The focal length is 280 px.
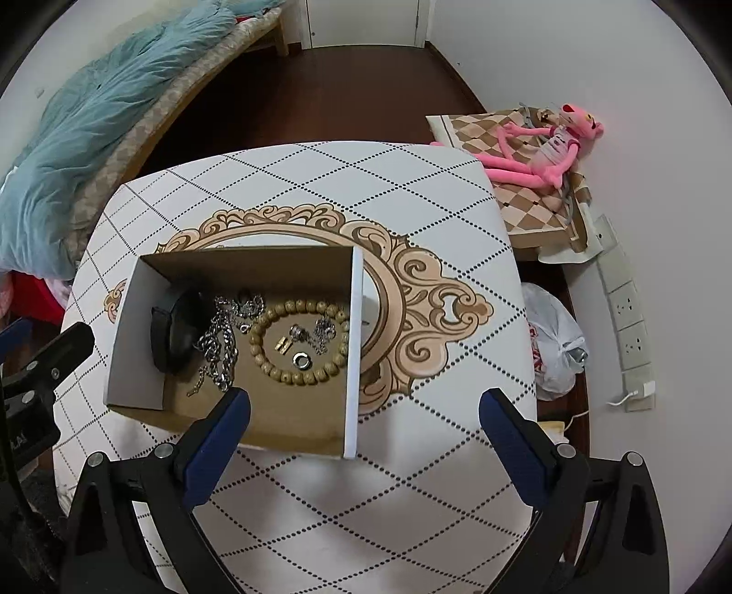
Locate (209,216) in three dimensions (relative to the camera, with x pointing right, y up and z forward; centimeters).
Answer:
(-16.9, 10.3, 26.4)

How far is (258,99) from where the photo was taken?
1108 millimetres

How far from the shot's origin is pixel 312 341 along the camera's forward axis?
8.45 inches

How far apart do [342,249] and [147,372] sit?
0.184 m

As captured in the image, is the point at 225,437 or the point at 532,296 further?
the point at 532,296

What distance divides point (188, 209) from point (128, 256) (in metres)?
0.098

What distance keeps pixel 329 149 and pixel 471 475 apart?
0.360 m

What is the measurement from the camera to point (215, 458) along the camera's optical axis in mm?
75

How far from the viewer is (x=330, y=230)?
0.253m

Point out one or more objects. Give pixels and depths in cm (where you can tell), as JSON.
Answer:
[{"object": "blue duvet", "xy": [91, 110]}, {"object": "white plastic bag", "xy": [553, 343], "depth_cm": 47.7}, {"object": "patterned table", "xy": [411, 192], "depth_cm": 26.9}, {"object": "silver chain", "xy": [219, 338]}, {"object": "pink plush toy", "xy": [544, 146], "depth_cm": 49.7}, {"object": "black watch", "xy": [176, 331], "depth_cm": 18.1}]

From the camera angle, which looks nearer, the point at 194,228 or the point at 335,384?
the point at 335,384

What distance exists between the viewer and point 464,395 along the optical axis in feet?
0.659

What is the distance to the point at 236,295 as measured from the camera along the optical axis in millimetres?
223

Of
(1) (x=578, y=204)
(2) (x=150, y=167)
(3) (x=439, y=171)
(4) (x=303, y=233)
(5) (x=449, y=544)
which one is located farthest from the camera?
(2) (x=150, y=167)

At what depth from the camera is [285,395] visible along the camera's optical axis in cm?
20.0

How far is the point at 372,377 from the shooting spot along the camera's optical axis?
20.7 centimetres

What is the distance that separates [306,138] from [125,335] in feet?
3.517

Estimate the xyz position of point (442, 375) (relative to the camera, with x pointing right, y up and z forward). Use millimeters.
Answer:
(60, -50, 207)
